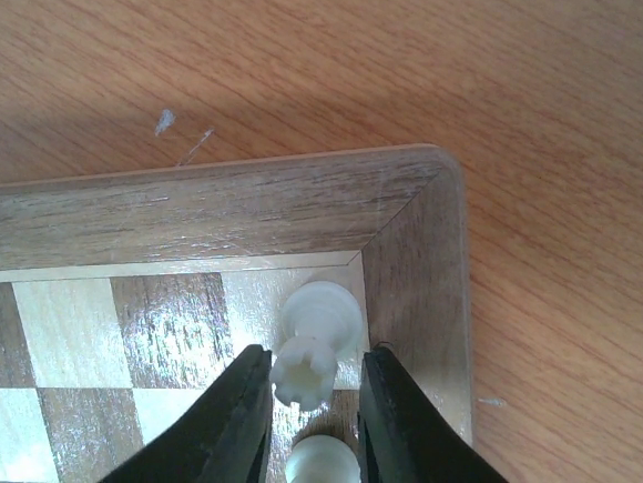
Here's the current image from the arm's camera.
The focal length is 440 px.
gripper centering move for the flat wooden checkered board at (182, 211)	left by 3 centimeters, up by 3 centimeters
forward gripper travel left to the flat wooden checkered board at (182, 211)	2 centimeters
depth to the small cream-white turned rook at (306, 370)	7 centimeters
